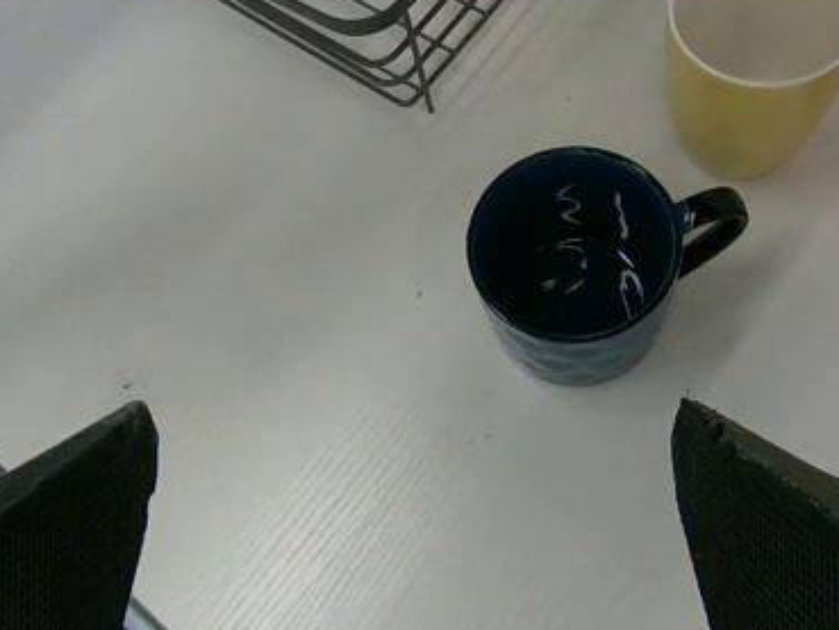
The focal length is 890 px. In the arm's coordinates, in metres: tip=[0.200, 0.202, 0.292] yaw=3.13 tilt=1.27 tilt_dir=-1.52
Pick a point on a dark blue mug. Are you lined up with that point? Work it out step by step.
Dark blue mug: at (574, 262)
Going straight down, the gripper lands at: (532, 579)
Error right in the image ≈ 0.029 m
Error up in the image ≈ 0.149 m
Image right, in the arm's axes = (cos(yaw), sin(yaw)) = (cos(3.13), sin(3.13)) = (-1.000, 0.012)
Image up, in the arm's axes = (-sin(yaw), cos(yaw)) = (-0.012, -1.000)
Move = error right × image right + error up × image up = 0.029 × (-1.000, 0.012) + 0.149 × (-0.012, -1.000) = (-0.031, -0.149) m
Goal = tip + move = (0.200, 0.202) + (-0.031, -0.149) = (0.169, 0.053) m
Distance to move = √((-0.031)² + (-0.149)²) = 0.152 m
Lined up (within 0.02 m)? 0.152 ≥ 0.02, so no
